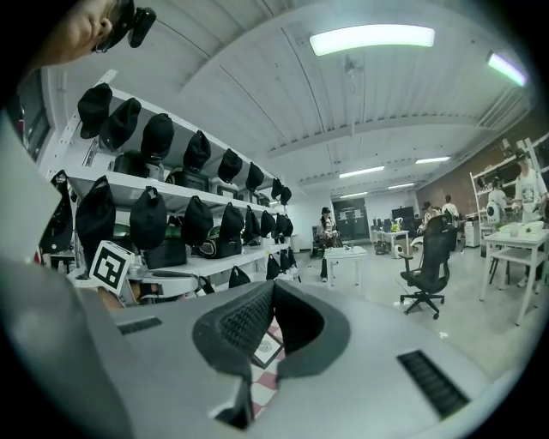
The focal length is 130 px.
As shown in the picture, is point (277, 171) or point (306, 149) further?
point (277, 171)

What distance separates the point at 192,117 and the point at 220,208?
5.242 feet

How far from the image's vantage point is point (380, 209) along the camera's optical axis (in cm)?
410.3

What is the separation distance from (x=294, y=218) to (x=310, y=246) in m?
1.184

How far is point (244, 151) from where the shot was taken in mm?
2364

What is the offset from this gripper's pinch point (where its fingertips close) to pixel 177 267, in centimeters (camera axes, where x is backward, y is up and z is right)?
(-50.4, -22.5, -53.7)

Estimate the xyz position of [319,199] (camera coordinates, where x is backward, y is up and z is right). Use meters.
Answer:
(-4.430, 0.669, 1.621)

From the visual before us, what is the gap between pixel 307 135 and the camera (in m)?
2.126

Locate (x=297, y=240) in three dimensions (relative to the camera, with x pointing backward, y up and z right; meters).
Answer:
(-4.647, -0.821, 0.852)

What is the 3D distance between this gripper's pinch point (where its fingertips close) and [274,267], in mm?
1111

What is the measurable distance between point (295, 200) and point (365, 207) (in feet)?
8.932

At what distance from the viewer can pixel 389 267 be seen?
2.374m

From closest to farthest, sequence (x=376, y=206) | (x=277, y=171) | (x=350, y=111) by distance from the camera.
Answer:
(x=350, y=111) < (x=277, y=171) < (x=376, y=206)

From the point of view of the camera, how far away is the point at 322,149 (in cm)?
258.0

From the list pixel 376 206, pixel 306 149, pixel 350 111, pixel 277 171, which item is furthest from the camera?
pixel 376 206

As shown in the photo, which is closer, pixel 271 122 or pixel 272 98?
pixel 272 98

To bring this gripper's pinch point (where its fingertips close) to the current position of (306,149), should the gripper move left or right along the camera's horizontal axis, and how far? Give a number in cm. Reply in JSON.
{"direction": "right", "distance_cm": 63.5}

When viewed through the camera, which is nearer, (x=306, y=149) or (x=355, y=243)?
(x=306, y=149)

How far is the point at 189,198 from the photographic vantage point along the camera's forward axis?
61.5 cm

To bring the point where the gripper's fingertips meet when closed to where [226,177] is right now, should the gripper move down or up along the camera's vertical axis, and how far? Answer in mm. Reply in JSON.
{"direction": "up", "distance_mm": 335}

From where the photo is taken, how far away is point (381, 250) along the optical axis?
11.844 feet

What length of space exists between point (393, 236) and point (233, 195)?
448.0 cm

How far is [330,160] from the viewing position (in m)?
3.046

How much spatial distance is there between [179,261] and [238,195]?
0.731 metres

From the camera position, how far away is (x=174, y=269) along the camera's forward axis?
0.561 metres

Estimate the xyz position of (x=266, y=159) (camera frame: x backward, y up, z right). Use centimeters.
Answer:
(-255.7, 123.4, -15.8)

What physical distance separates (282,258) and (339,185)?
4074 mm
